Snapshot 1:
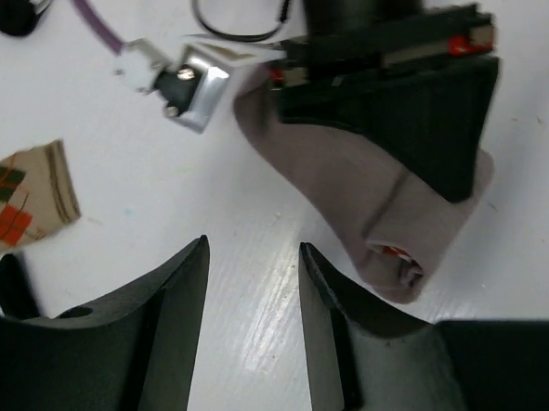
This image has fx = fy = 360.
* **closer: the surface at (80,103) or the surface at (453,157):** The surface at (453,157).
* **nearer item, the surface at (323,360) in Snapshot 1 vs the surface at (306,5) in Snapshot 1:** The surface at (323,360) in Snapshot 1.
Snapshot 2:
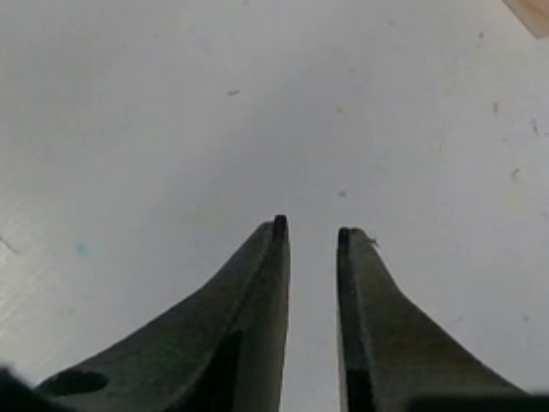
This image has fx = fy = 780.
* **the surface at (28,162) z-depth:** 36.3 centimeters.
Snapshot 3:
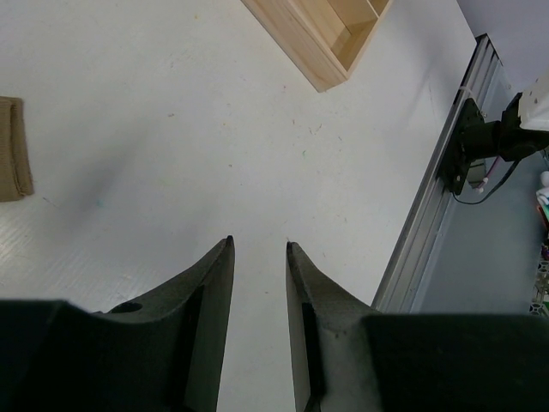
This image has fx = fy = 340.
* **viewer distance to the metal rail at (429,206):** 56.0 centimeters.
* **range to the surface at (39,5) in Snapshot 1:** 31.5 centimeters.
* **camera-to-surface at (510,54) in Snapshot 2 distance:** 43.0 centimeters.
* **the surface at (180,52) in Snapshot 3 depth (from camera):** 32.1 centimeters.
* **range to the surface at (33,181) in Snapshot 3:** 24.9 centimeters.
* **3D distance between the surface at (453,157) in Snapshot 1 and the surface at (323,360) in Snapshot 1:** 14.4 centimeters.
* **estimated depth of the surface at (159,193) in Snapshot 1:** 28.1 centimeters.
